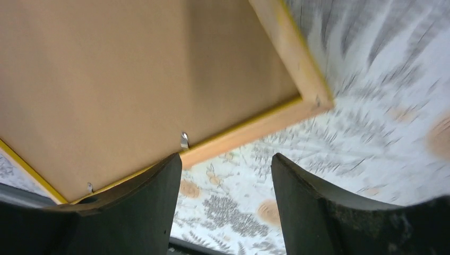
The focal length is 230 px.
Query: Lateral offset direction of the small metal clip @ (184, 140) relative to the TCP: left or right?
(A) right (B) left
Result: B
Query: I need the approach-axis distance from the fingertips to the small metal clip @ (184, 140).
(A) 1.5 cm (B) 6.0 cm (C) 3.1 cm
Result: B
